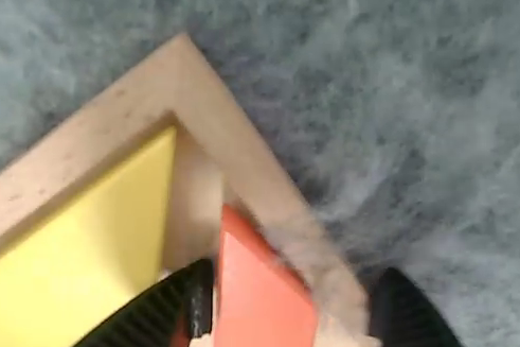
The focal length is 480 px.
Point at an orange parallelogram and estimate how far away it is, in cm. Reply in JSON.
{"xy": [263, 323], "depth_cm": 11.6}
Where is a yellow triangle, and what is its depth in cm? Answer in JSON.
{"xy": [56, 274], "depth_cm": 10.9}
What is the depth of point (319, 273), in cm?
11.3
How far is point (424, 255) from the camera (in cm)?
12.1
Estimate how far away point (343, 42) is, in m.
0.095
